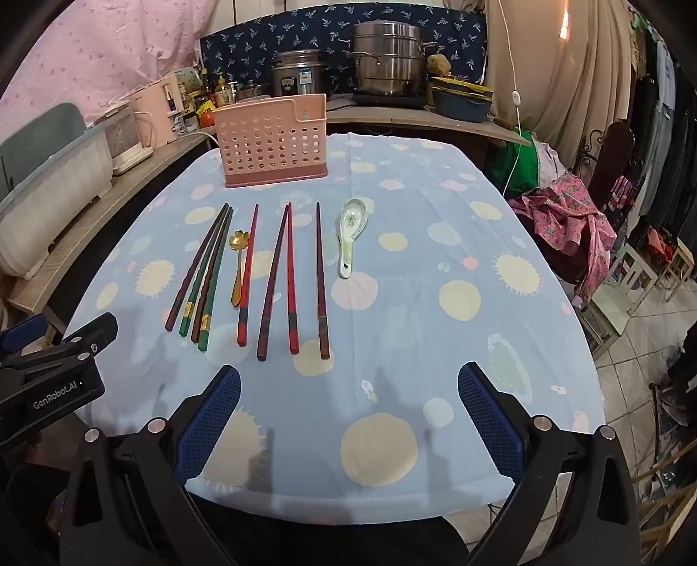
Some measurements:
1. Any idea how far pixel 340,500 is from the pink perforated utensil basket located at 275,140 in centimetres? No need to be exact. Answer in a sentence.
The vector from pixel 340,500 to the pink perforated utensil basket located at 275,140 has a length of 46 cm.
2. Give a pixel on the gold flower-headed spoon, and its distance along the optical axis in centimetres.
239,265, 29 cm
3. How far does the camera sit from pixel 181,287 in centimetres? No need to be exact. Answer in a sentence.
Pixel 181,287 is at a depth of 27 cm.
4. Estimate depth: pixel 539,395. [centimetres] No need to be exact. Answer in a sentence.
The z-distance from the camera to pixel 539,395 is 18 cm.
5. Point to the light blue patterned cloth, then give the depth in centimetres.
435,261, 29 cm
